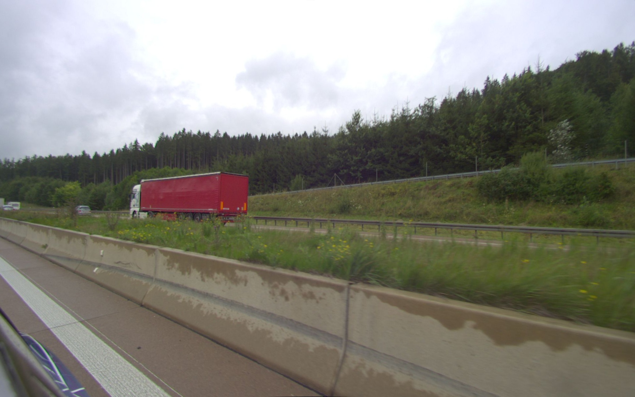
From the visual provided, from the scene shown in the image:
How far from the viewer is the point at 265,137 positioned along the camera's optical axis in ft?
187

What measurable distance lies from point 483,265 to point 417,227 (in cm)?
1952

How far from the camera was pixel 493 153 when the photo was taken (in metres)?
35.0

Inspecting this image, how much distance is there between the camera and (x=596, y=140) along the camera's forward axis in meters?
33.8

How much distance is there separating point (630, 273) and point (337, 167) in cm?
4250

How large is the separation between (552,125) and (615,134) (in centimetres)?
1249

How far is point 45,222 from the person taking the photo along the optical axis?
37.1ft

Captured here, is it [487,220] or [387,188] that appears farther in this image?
[387,188]

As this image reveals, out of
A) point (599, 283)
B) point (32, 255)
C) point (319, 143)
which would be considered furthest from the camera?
point (319, 143)

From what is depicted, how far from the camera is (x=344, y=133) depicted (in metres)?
44.8

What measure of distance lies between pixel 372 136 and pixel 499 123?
14528 millimetres

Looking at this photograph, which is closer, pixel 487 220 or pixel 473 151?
pixel 487 220

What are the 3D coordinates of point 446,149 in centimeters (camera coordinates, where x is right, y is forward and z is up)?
(1544, 3791, 533)

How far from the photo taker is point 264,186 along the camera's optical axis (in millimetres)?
24451

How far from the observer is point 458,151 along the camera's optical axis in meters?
36.3

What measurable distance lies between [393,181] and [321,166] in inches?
628

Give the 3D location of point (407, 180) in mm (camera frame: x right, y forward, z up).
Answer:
(9704, 33600, 1629)

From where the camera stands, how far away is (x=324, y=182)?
47.0 m

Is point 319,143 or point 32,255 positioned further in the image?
point 319,143

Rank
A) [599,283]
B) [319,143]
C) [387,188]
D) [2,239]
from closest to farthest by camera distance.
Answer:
1. [599,283]
2. [2,239]
3. [387,188]
4. [319,143]

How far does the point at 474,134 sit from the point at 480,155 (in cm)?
237

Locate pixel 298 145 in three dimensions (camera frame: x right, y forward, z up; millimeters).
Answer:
(-2333, 55757, 8564)

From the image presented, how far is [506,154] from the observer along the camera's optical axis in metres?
36.2
